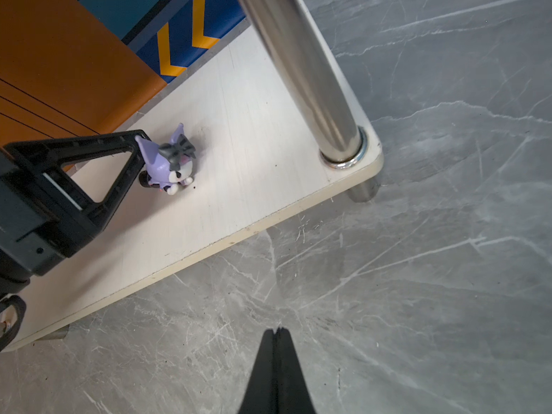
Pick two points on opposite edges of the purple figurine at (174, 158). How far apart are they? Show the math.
Actual span: about 4.2 cm
Edge pixels: (144, 161), (195, 157)
Span in pixels = sqrt((195 - 144)^2 + (161 - 157)^2) = 51 px
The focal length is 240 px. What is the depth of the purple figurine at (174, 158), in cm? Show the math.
Distance = focal length * actual span / span in pixels = 240 * 4.2 / 51 = 19.8 cm
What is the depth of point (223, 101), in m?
0.23
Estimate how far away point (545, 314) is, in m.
0.14
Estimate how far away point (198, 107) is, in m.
0.25
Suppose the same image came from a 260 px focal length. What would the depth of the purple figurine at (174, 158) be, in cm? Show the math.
Distance = focal length * actual span / span in pixels = 260 * 4.2 / 51 = 21.4 cm
